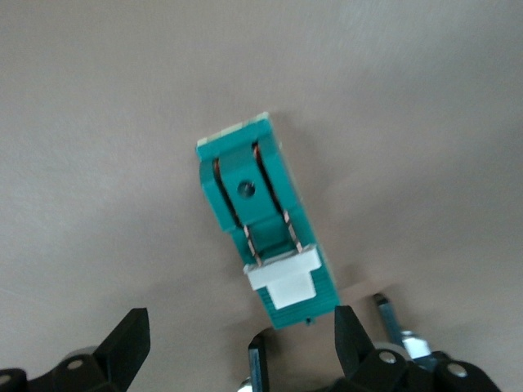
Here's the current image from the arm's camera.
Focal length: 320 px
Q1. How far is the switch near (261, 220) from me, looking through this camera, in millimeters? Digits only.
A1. 158

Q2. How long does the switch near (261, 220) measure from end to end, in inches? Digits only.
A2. 4.7

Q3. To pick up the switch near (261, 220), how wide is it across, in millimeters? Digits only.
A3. 41

